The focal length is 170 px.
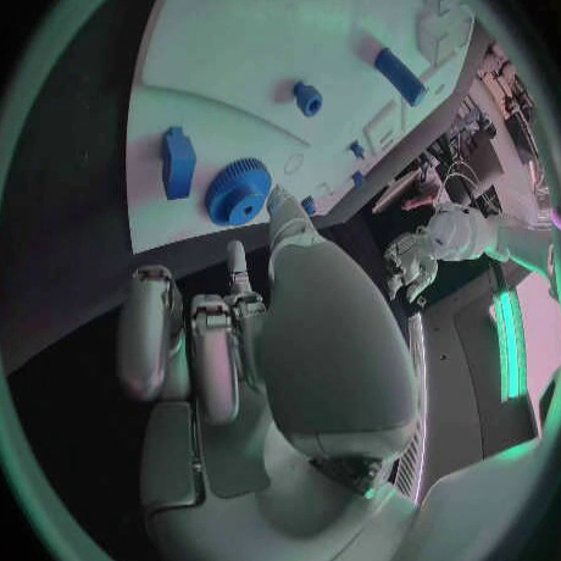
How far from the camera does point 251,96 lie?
0.227ft

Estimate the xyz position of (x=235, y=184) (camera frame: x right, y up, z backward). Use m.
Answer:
(-0.034, 0.059, -0.115)

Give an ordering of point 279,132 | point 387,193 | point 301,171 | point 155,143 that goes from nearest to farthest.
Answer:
point 155,143, point 279,132, point 301,171, point 387,193

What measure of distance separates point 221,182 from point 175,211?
44 mm

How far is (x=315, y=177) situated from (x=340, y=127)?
0.241ft

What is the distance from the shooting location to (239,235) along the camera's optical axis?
9.36 inches

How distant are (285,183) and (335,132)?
0.07 meters

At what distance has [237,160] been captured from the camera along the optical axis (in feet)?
0.37

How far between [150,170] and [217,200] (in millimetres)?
54

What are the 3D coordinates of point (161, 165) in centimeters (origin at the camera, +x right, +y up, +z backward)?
(-7.2, 5.6, -7.5)

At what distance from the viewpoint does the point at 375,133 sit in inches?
6.40

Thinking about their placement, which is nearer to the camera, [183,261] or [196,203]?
[196,203]

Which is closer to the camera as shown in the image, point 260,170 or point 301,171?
point 260,170

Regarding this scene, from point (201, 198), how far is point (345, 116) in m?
0.15

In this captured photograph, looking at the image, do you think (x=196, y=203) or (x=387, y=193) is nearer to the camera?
(x=196, y=203)

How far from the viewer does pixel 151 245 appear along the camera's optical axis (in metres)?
0.12

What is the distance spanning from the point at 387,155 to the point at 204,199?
14.79 inches

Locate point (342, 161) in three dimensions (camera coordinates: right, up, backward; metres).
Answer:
(0.091, 0.140, -0.208)

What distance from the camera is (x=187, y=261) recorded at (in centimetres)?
20.1

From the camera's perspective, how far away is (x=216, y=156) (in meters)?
0.10

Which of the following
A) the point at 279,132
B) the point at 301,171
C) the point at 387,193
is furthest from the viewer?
the point at 387,193

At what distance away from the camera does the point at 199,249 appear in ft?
0.64

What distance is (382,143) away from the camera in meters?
0.20
